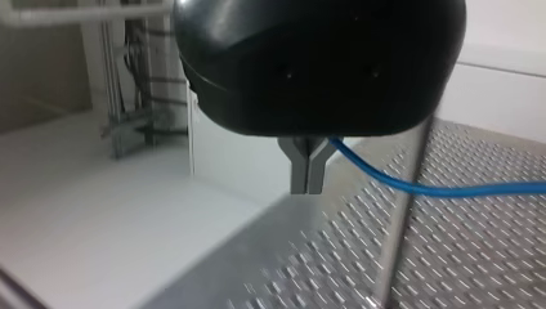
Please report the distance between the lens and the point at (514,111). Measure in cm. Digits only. 99.1
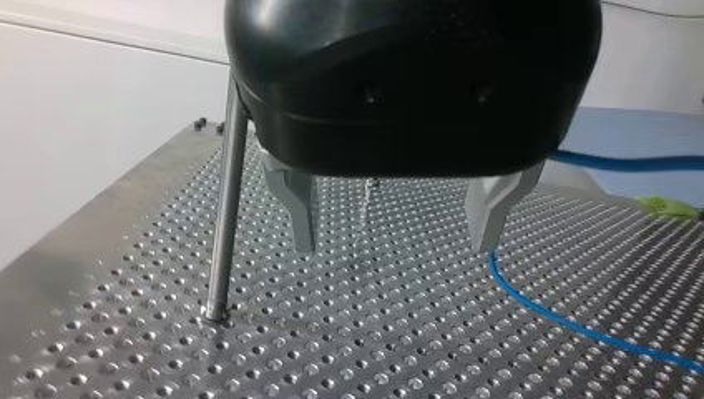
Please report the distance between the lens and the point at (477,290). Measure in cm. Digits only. 40.9
